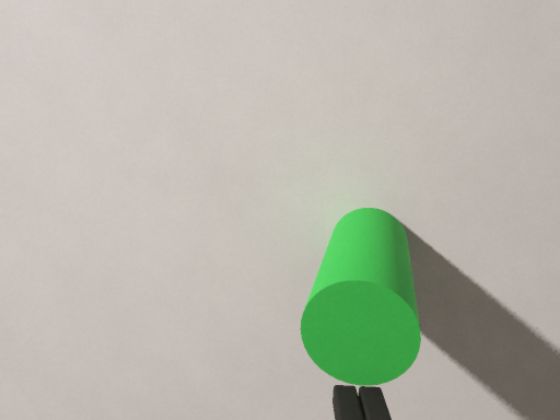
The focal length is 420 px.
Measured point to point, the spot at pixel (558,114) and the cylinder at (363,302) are 4.7in apart.
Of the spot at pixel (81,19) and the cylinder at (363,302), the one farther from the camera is the spot at pixel (81,19).
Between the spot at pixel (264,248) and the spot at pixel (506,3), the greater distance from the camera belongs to the spot at pixel (264,248).
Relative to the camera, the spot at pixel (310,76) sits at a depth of 7.6in.
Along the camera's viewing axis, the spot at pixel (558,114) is 6.8in out.
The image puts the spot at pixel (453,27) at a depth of 6.8in.
